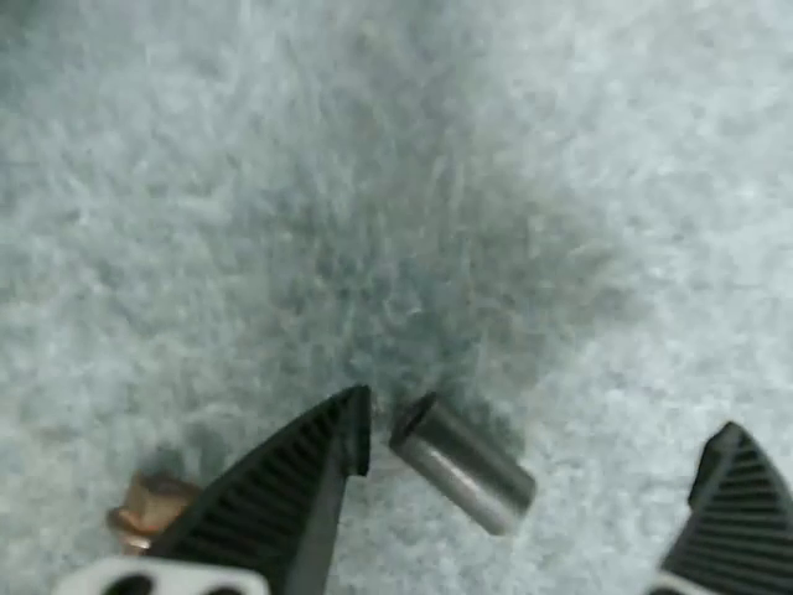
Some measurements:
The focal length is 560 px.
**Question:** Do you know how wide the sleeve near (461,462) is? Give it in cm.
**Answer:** approx. 1.7 cm

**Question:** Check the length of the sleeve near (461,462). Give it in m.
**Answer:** approx. 0.037 m

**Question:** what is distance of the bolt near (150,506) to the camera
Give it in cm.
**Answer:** approx. 11.4 cm

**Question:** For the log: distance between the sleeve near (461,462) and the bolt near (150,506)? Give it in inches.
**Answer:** approx. 2.6 in

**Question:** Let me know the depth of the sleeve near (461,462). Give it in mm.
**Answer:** approx. 129 mm

